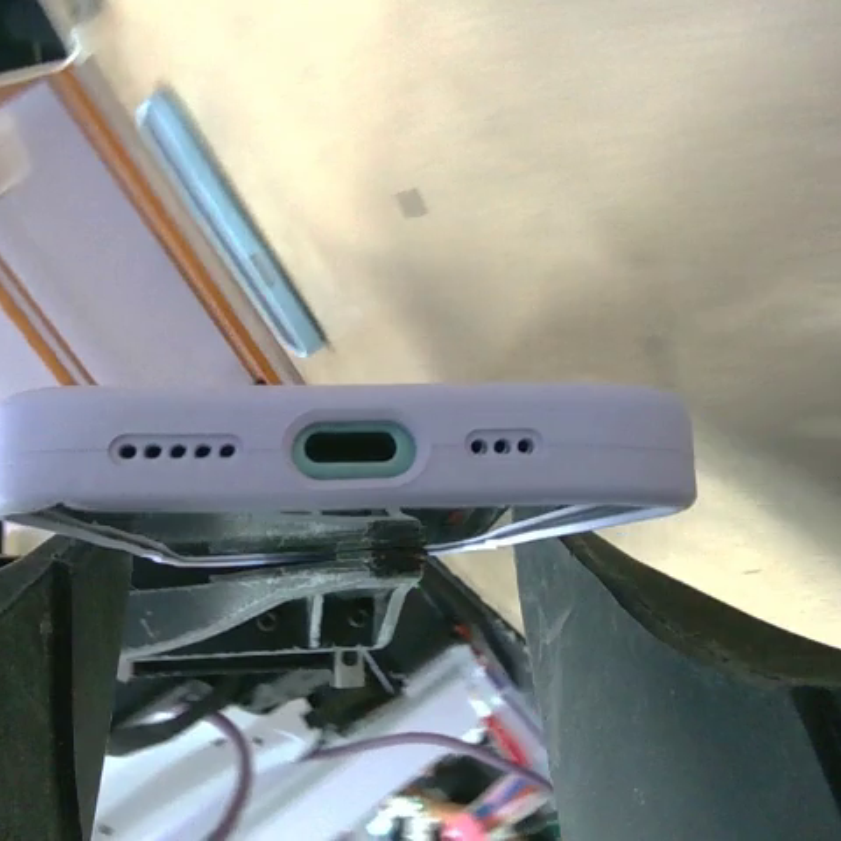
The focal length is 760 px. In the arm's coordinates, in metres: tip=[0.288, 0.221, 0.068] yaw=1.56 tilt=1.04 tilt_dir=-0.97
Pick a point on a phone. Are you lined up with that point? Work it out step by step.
Phone: at (237, 473)
Going straight down, the gripper lands at: (557, 346)
Offset right in the image ≈ -0.007 m
Offset up in the image ≈ 0.062 m, ignoring height (the point only appears below the landing spot because of the viewpoint)
Image right, in the arm's axes = (cos(yaw), sin(yaw)) = (cos(1.56), sin(1.56)) = (0.011, 1.000)
Image up, in the arm's axes = (-sin(yaw), cos(yaw)) = (-1.000, 0.011)
Move = offset right * image right + offset up * image up = -0.007 * (0.011, 1.000) + 0.062 * (-1.000, 0.011) = (-0.062, -0.006) m
New position = tip + move = (0.288, 0.221) + (-0.062, -0.006) = (0.226, 0.215) m
Length of the move = sqrt((-0.062)^2 + (-0.006)^2) = 0.062 m
Lined up (within 0.02 m)? 0.062 >= 0.02, so no
